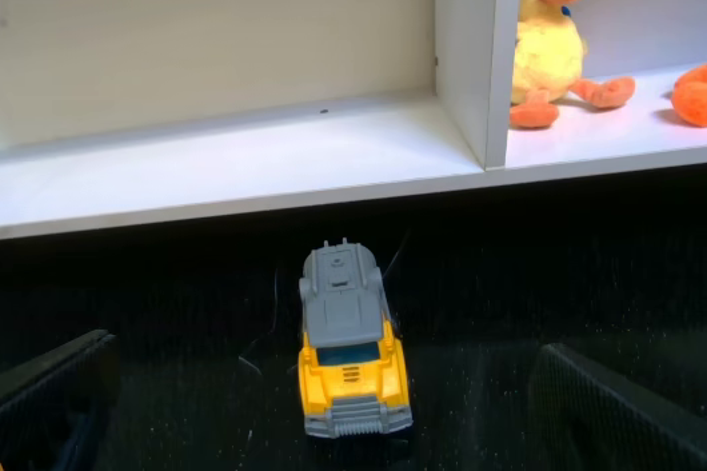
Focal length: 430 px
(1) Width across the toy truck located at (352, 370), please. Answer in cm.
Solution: Around 4.7 cm across.
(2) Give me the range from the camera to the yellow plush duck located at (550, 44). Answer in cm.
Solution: That's 31.6 cm.
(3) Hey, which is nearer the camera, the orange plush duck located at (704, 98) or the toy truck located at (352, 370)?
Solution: The toy truck is closer to the camera.
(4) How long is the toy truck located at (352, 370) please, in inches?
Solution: Somewhere around 4.2 in.
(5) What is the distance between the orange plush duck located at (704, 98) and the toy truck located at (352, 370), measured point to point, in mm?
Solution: Close to 285 mm.
